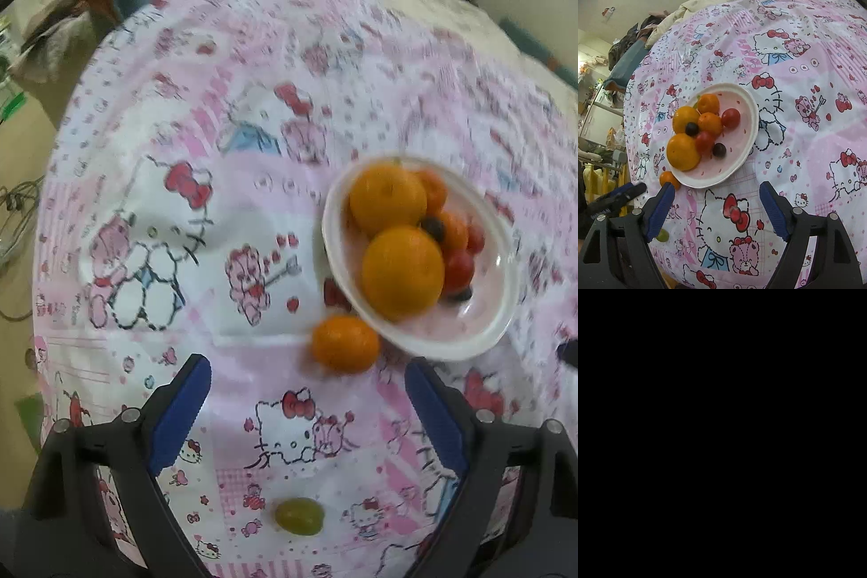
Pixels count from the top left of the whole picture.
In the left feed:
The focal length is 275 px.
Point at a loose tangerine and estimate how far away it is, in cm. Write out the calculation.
Location: (344, 343)
Endpoints: (308, 344), (381, 344)
Span in pixels = 381 - 308 = 73 px
Physical span ~ 4.6 cm
Distance from the camera = focal length * physical span / span in pixels = 275 * 4.6 / 73 = 17.3 cm
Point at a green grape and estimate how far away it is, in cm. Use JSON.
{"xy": [299, 516], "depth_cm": 12.6}
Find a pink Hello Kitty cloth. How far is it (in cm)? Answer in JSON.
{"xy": [226, 223], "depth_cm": 18.4}
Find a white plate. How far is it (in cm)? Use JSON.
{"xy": [501, 267], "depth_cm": 22.2}
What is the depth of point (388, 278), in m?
0.168
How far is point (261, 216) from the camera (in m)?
0.191
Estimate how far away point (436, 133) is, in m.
0.280
